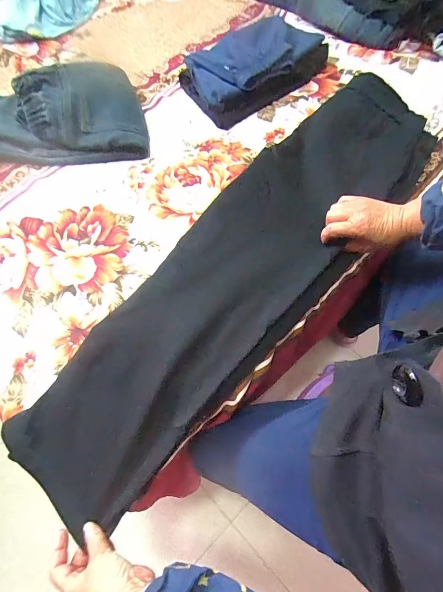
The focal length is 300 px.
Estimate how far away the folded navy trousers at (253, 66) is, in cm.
62.9
